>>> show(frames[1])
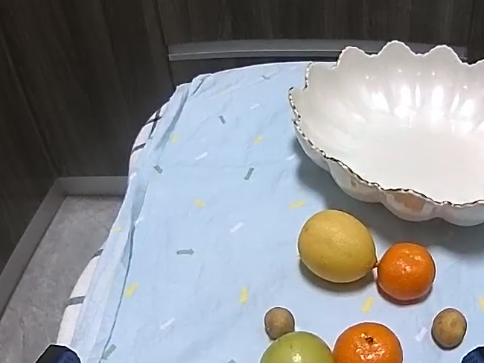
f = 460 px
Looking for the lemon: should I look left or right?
Right
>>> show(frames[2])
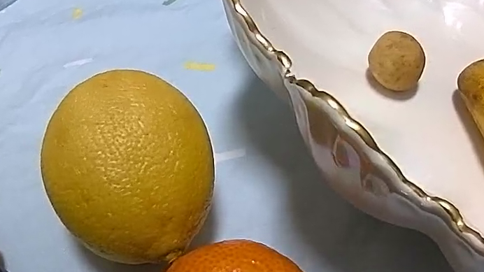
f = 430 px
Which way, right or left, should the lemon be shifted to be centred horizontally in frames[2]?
Right
